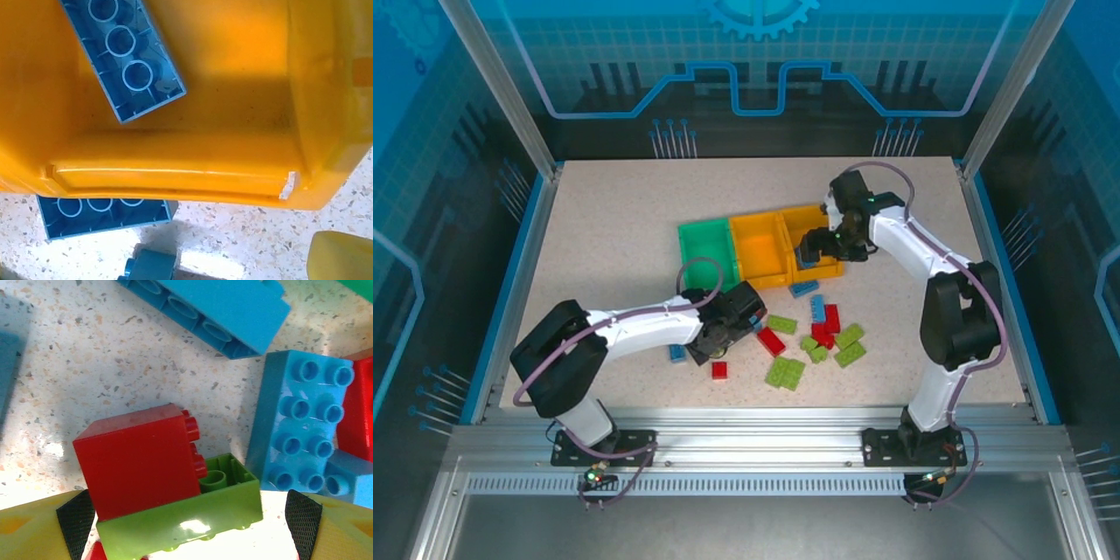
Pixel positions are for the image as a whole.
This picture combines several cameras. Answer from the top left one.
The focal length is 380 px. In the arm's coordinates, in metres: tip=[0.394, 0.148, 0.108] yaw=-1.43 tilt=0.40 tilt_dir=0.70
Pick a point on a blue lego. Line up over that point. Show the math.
Blue lego: at (121, 39)
Where the gripper would land: (182, 182)
Error right in the image ≈ -0.027 m
Error up in the image ≈ 0.056 m
Image right, in the arm's axes = (cos(yaw), sin(yaw)) = (cos(-1.43), sin(-1.43)) = (0.140, -0.990)
Image up, in the arm's axes = (-sin(yaw), cos(yaw)) = (0.990, 0.140)
Move = error right × image right + error up × image up = -0.027 × (0.140, -0.990) + 0.056 × (0.990, 0.140) = (0.052, 0.035) m
New position = tip + move = (0.394, 0.148) + (0.052, 0.035) = (0.446, 0.183) m
Distance to move = √(0.052² + 0.035²) = 0.063 m
Already lined up (within 0.02 m)? 0.063 ≥ 0.02, so no
